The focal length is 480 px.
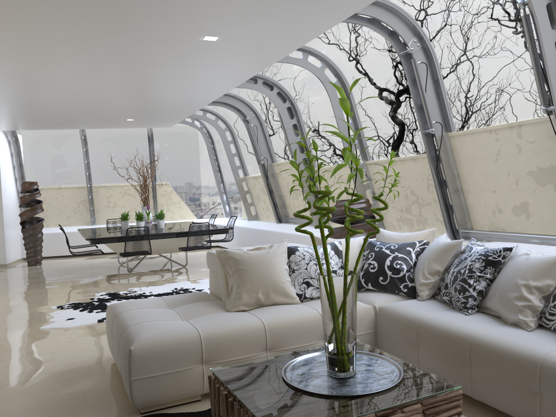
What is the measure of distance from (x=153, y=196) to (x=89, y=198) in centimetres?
154

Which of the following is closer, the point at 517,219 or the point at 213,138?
the point at 517,219

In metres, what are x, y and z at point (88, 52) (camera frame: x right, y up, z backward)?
(-1.97, 1.62, -5.02)

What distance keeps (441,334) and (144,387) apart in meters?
1.91

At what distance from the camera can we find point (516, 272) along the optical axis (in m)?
3.06

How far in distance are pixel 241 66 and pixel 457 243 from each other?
3468 millimetres

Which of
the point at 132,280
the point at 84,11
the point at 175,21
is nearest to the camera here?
the point at 84,11

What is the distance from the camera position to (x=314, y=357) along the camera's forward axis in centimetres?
274

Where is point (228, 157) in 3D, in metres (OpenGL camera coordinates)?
(-1.11, 1.15, -10.77)

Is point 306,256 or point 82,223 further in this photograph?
point 82,223

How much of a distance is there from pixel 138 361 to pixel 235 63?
12.5 ft

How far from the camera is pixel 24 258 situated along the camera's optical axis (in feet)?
38.0

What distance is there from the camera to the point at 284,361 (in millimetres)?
2689

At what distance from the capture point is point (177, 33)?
4552 millimetres

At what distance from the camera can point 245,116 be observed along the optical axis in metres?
9.30

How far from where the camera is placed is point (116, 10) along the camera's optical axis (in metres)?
3.91

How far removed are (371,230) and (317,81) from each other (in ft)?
8.35

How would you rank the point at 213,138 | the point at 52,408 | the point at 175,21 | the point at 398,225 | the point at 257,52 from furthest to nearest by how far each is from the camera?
the point at 213,138
the point at 398,225
the point at 257,52
the point at 175,21
the point at 52,408

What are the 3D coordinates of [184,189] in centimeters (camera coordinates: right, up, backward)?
(-241, 49, -1247)

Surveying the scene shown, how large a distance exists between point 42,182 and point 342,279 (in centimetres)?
1117

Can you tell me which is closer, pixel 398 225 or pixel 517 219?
pixel 517 219

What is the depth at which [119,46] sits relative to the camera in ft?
16.0

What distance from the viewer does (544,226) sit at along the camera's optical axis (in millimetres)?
4606
